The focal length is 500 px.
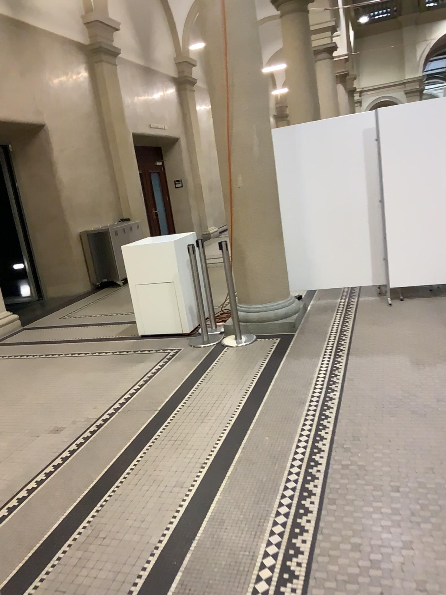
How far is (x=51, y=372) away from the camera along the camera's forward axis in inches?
180

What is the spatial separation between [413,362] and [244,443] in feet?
4.98

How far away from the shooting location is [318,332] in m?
4.59

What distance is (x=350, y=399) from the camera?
320cm

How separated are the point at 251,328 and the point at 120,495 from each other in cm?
259

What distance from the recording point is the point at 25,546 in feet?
7.39

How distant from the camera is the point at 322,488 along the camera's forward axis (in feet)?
7.75

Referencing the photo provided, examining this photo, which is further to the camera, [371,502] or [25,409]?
[25,409]

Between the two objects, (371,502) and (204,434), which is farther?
(204,434)

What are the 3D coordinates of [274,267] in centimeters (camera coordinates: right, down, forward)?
(50, -23, 474)

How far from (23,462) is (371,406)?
2164mm

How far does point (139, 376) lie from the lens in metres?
4.12

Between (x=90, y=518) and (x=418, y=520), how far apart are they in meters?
1.50

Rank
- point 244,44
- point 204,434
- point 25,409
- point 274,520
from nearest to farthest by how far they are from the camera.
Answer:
point 274,520
point 204,434
point 25,409
point 244,44

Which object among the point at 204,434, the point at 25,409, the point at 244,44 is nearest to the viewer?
the point at 204,434

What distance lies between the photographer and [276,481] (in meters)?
2.47

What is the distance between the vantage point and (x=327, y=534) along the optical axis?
207 centimetres

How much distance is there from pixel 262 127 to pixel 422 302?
7.71 ft

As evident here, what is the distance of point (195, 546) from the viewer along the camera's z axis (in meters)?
2.11

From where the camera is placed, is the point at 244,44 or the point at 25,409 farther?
the point at 244,44

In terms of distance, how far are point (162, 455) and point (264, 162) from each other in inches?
111

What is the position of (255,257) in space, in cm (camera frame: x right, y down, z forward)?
(32, -31, 469)

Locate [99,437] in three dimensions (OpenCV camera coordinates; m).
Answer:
(-0.79, 0.94, 3.20)
